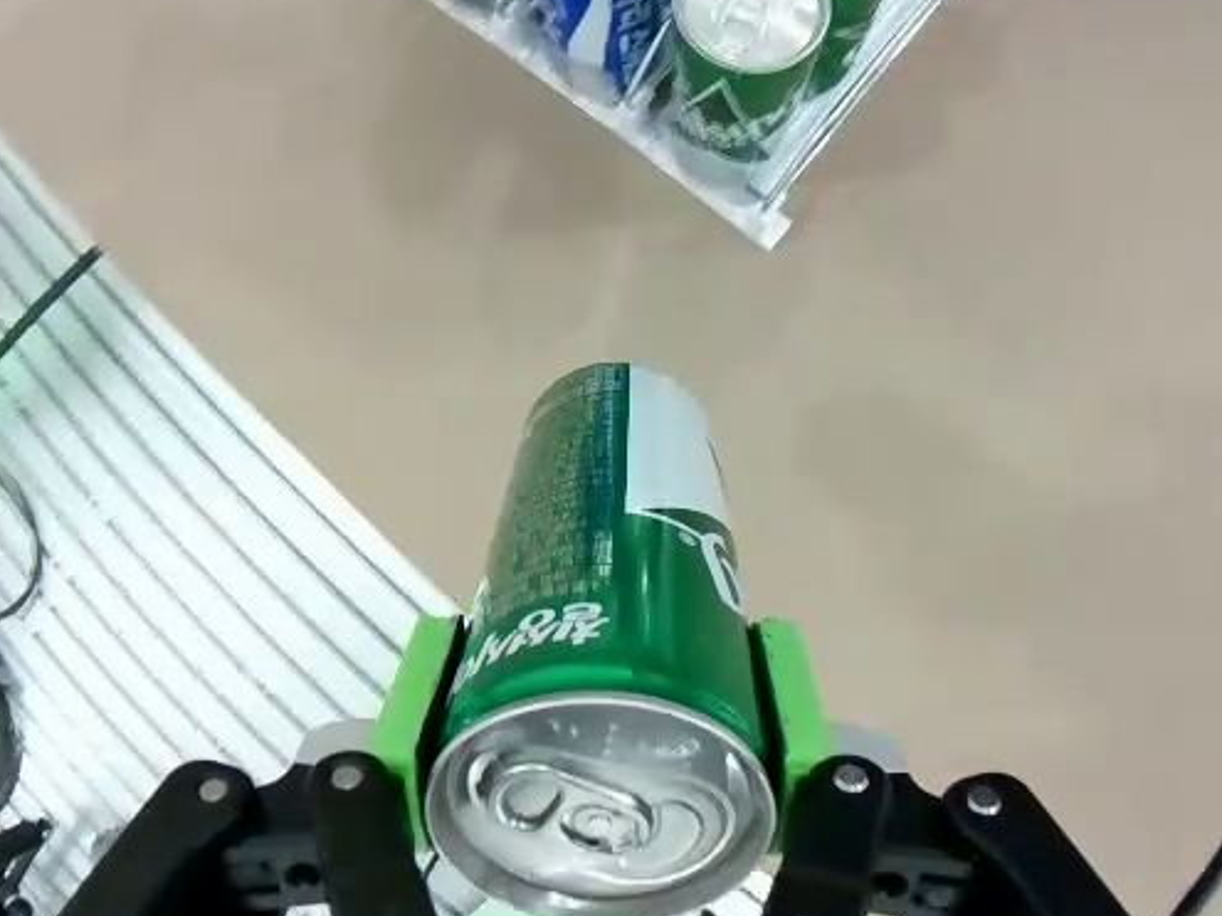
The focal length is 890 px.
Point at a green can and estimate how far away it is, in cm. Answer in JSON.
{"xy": [601, 791], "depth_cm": 11.4}
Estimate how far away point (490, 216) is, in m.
0.419
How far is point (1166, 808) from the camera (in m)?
0.380
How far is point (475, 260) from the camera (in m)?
0.418
